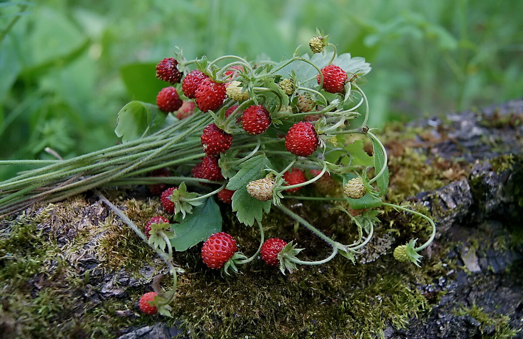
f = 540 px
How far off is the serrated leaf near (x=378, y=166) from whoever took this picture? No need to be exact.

19 centimetres.

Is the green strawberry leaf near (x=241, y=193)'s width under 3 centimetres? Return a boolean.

True

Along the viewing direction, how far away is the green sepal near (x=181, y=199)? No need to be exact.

19 centimetres.

